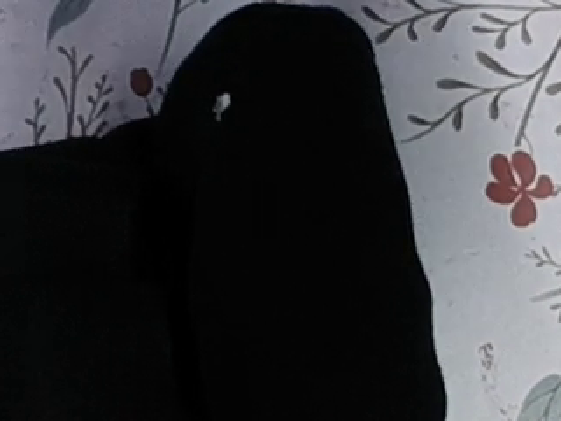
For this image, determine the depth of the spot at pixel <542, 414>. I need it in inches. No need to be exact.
4 in

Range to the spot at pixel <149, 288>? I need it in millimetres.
91 mm

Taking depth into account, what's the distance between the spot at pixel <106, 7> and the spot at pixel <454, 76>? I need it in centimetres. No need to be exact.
9 cm

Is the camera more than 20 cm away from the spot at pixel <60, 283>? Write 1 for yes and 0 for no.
0

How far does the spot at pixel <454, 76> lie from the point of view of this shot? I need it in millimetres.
145 mm

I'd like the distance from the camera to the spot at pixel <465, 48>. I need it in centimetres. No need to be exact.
15 cm

